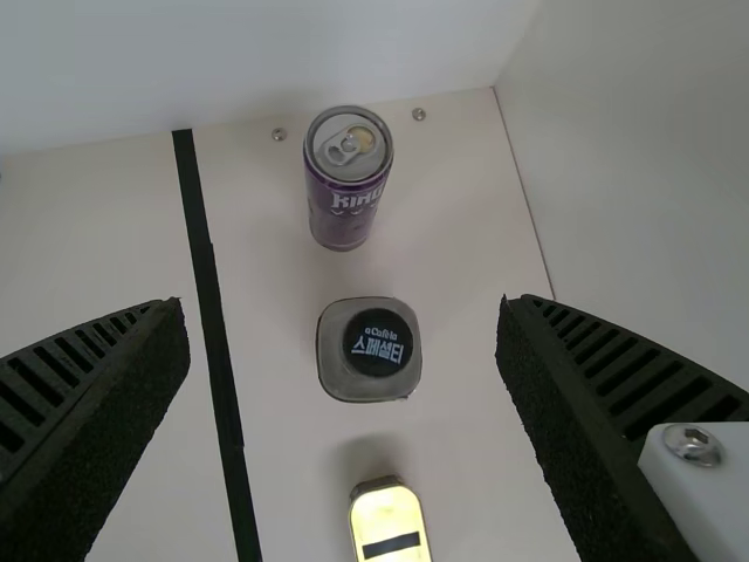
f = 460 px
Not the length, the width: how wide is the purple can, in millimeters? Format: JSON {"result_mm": 51}
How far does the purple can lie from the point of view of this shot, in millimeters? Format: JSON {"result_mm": 281}
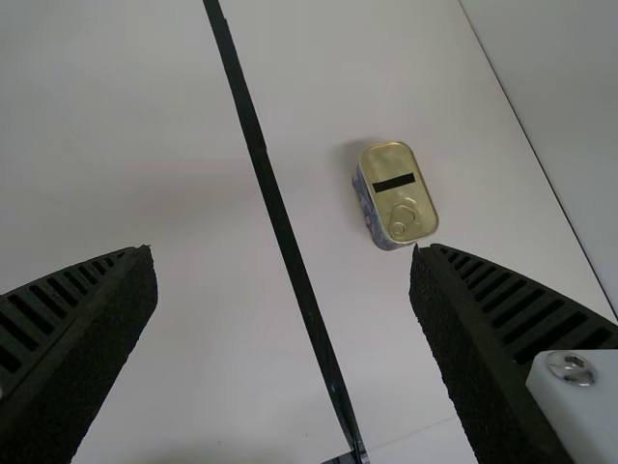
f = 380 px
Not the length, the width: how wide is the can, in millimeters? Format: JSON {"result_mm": 65}
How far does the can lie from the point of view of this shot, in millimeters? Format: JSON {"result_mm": 356}
